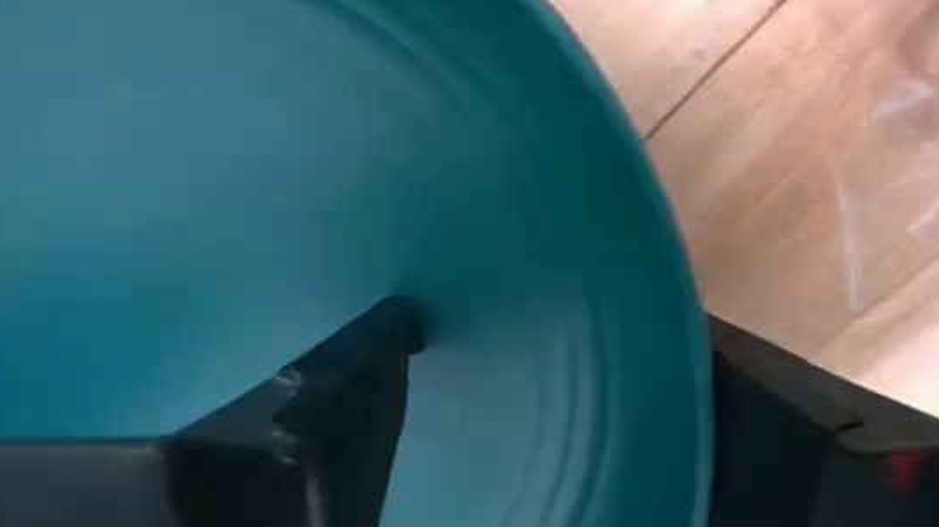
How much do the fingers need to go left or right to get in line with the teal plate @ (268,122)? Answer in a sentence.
I need to move sideways to line up with the teal plate @ (268,122), and the move is 47 millimetres to the left.
